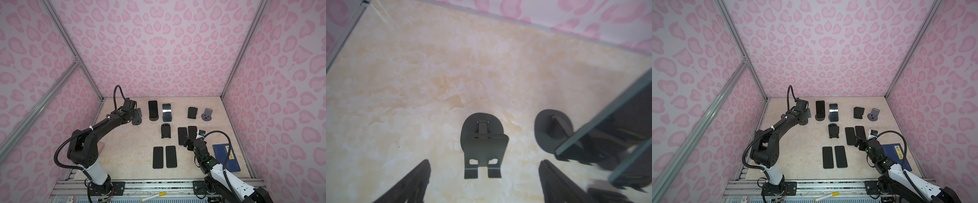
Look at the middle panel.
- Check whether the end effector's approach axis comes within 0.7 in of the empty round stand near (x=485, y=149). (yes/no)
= no
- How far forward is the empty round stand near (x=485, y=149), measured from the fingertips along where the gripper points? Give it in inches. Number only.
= 2.0
